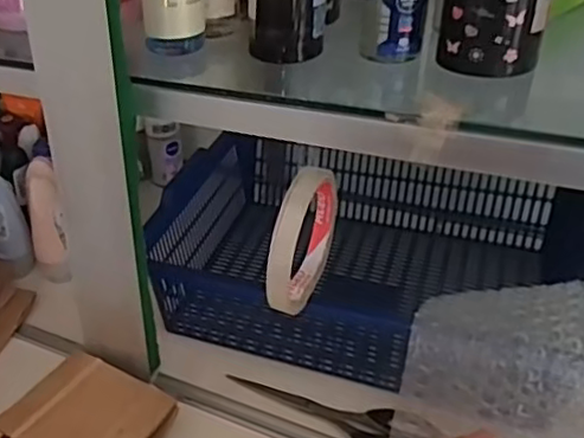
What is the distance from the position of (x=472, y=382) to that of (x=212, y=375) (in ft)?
0.640

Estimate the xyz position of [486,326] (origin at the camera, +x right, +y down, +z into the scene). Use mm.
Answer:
(118, 68, 473)

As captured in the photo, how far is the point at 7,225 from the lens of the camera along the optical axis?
599mm

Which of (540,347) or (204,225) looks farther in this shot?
(204,225)

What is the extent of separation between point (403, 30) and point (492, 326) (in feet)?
0.643

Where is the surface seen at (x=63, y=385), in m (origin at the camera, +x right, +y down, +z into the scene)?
(-0.170, 0.125, 0.484)

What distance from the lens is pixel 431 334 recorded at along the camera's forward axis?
46.9 cm

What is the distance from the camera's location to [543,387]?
458 millimetres

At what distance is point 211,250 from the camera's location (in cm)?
67.9

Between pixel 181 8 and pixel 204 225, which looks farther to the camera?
pixel 204 225

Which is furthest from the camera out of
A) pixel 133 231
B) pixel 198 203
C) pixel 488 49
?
pixel 198 203

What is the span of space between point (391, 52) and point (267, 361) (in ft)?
0.886

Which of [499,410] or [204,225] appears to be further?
[204,225]

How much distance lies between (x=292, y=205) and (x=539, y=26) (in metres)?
0.160

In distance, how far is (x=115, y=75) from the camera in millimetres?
382

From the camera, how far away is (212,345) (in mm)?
576

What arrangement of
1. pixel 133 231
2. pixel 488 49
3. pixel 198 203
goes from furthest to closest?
pixel 198 203 > pixel 133 231 > pixel 488 49

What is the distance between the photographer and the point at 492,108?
41.5cm

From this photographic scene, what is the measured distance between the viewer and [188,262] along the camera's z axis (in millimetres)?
636

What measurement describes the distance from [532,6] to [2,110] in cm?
55.1

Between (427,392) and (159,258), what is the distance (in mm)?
236

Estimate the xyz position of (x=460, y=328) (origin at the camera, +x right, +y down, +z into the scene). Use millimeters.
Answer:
(102, 70, 471)

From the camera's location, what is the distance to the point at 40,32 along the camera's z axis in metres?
0.385
